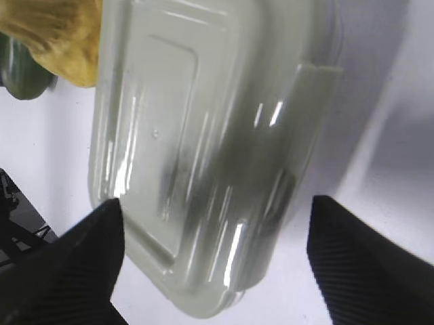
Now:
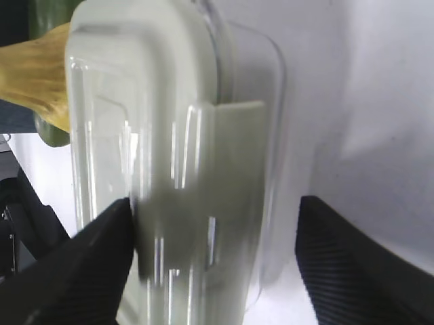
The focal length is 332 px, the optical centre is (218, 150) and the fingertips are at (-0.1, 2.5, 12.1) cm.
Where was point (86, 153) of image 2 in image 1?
[121, 95]
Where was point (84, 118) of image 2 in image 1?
[125, 57]
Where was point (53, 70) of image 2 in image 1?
[58, 5]
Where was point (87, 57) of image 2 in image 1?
out of view
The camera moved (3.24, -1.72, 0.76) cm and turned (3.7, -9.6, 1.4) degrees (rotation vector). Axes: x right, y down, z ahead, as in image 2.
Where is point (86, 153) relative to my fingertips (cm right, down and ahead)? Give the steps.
In image 1: (121, 95)
Lens distortion: small
Corrected for the turn = (121, 95) rotated by (-3.7, 9.6, -1.4) degrees = (179, 120)
Parallax in x = 179 - 86 = 93 px
Pixels from centre = 179 - 218 = -39 px
Depth = (focal length * move right - pixels from centre * move ahead) / parallax = (332 * 3.24 - (-39) * 0.76) / 93 = (1075.68 - (-29.64)) / 93 = 1105.32 / 93 = 11.9 cm
Right of the camera = (x - centre x) * depth / focal length = (86 - 218) * 11.9 / 332 = -4.7 cm
Down from the camera = (y - centre y) * depth / focal length = (153 - 150) * 11.9 / 332 = 0.1 cm
From the fingertips = (right, down, depth) - fingertips = (-4.7, 0.1, 11.9) - (-0.1, 2.5, 12.1) = (-4.6, -2.4, -0.2) cm
Between the fingers? no
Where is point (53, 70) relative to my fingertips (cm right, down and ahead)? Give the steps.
In image 1: (58, 5)
Lens distortion: small
Corrected for the turn = (58, 5) rotated by (-3.7, 9.6, -1.4) degrees = (122, 41)
Parallax in x = 122 - 53 = 69 px
Pixels from centre = 122 - 218 = -96 px
Depth = (focal length * move right - pixels from centre * move ahead) / parallax = (332 * 3.24 - (-96) * 0.76) / 69 = (1075.68 - (-72.96)) / 69 = 1148.64 / 69 = 16.6 cm
Right of the camera = (x - centre x) * depth / focal length = (53 - 218) * 16.6 / 332 = -8.3 cm
Down from the camera = (y - centre y) * depth / focal length = (70 - 150) * 16.6 / 332 = -4.0 cm
From the fingertips = (right, down, depth) - fingertips = (-8.3, -4.0, 16.6) - (-0.1, 2.5, 12.1) = (-8.2, -6.5, 4.5) cm
Between the fingers? no
